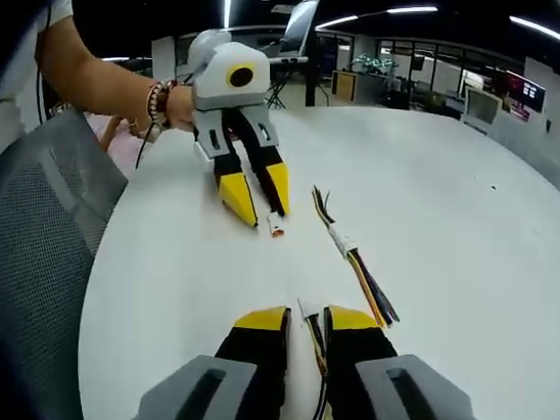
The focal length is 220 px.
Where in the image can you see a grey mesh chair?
(24, 240)

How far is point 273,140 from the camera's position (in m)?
0.213

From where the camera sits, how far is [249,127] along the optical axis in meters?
0.211

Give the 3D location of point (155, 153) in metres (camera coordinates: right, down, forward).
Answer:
(-0.254, -0.113, 0.375)

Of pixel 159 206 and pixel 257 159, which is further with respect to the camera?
pixel 159 206

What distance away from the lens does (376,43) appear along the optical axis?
4376 millimetres

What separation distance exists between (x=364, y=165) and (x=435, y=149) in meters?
0.222

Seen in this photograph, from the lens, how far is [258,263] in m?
0.165

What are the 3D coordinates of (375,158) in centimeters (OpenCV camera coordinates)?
(14.6, -8.0, 30.3)

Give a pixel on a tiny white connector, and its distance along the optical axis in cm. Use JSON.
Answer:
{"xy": [307, 310], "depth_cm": 13.1}

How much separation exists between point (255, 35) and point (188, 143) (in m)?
6.033

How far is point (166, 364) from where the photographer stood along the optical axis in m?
0.099

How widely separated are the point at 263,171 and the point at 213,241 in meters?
0.080

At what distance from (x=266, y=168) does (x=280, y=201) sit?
34mm

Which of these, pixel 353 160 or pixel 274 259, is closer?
pixel 274 259

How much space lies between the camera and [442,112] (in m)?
2.923

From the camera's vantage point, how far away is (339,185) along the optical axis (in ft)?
0.808

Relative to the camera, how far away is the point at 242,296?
0.464 feet
